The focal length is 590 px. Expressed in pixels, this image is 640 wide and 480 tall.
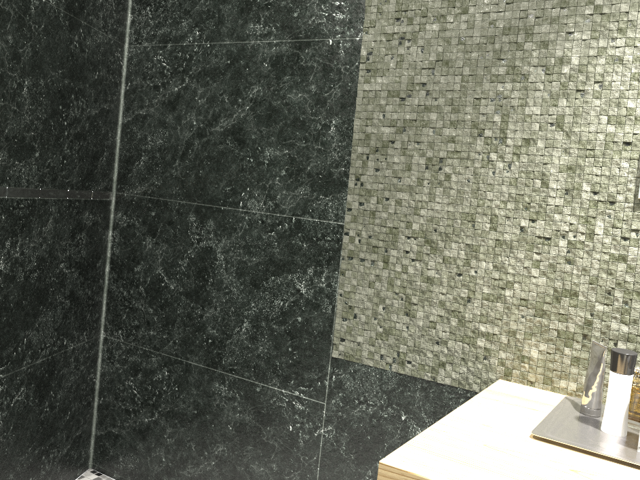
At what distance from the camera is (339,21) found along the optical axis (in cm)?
178

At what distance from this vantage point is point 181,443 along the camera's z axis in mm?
2166

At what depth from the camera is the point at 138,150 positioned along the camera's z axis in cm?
229

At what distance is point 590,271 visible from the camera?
1366mm

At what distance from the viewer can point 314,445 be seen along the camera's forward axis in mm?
1840

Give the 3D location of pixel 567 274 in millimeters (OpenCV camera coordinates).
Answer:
(609, 85, 1396)

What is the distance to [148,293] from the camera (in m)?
2.26

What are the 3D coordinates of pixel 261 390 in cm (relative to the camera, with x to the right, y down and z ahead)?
(-19, 48, 196)

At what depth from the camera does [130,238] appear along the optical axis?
2316 mm

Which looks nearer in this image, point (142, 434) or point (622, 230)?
point (622, 230)

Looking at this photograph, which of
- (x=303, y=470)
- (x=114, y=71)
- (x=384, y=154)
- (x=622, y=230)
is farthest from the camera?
(x=114, y=71)

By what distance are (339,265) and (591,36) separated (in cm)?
93

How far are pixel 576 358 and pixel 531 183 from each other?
450mm

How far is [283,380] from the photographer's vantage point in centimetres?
191

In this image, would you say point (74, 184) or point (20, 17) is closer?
point (20, 17)

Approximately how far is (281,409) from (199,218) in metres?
0.70

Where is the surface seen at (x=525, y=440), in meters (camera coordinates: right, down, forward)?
(0.39, 0.39, 1.10)

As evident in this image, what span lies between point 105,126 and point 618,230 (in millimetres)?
1779

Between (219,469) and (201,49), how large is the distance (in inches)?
56.4

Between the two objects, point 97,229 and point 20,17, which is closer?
point 20,17

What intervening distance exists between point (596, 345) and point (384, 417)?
67 cm

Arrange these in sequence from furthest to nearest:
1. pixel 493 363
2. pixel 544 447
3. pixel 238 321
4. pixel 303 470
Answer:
1. pixel 238 321
2. pixel 303 470
3. pixel 493 363
4. pixel 544 447

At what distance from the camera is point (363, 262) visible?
1.73 m
